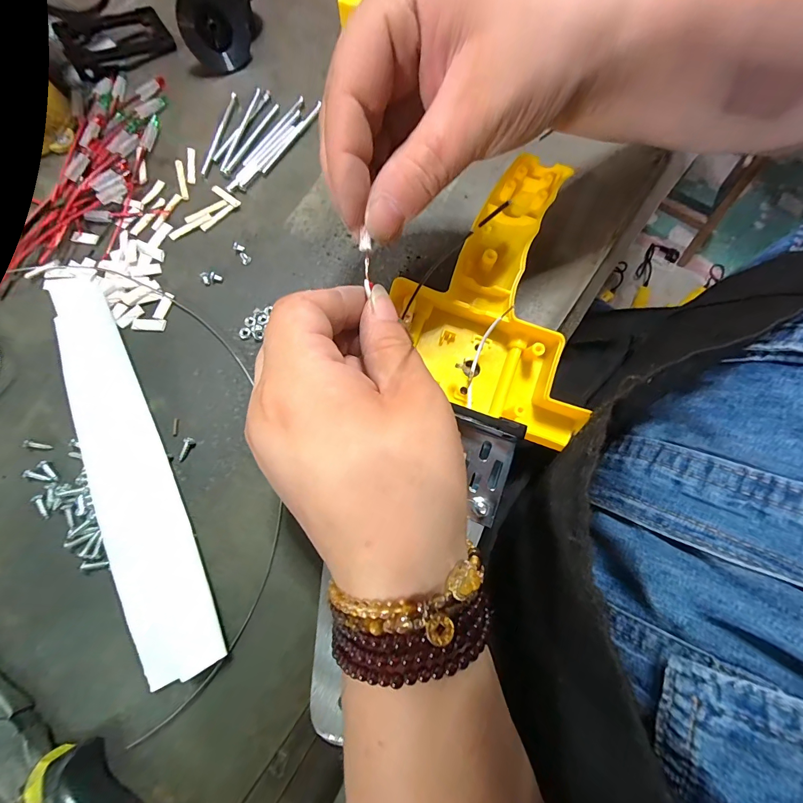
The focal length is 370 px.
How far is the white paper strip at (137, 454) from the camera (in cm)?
20.5
